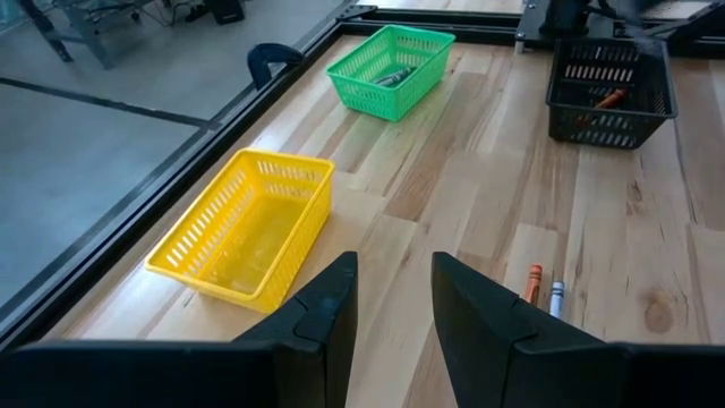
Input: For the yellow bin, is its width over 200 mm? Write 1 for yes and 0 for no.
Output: 0
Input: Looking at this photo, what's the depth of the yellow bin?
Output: 364 mm
